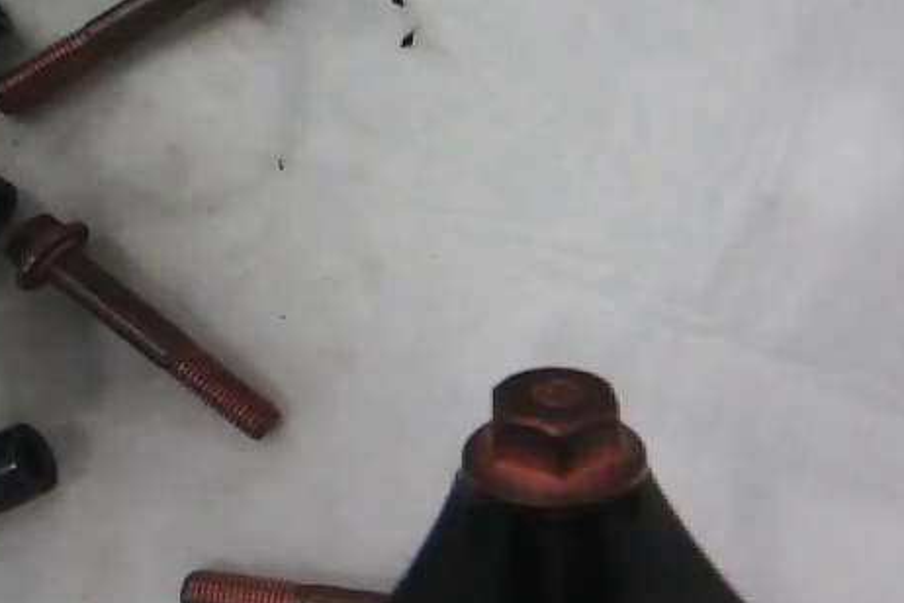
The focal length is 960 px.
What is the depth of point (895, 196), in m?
0.25
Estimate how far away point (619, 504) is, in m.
0.10
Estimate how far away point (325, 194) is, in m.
0.24
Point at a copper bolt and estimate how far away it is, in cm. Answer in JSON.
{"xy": [216, 594], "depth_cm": 22.8}
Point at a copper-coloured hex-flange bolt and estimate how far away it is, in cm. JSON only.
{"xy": [47, 249], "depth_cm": 22.9}
